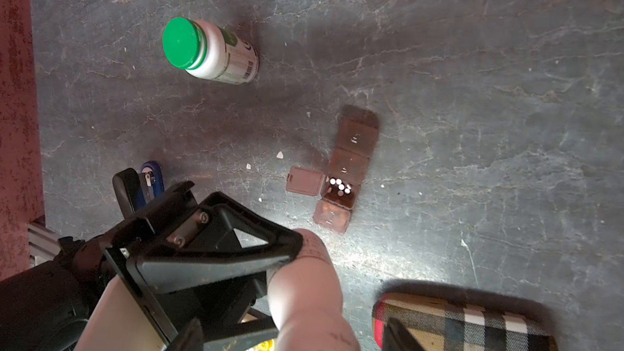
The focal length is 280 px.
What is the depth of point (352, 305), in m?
0.346
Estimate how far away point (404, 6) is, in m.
0.276
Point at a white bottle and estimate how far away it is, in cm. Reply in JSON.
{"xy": [203, 49], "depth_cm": 25.8}
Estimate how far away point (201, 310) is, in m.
0.172
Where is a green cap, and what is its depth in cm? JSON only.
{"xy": [183, 35], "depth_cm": 25.2}
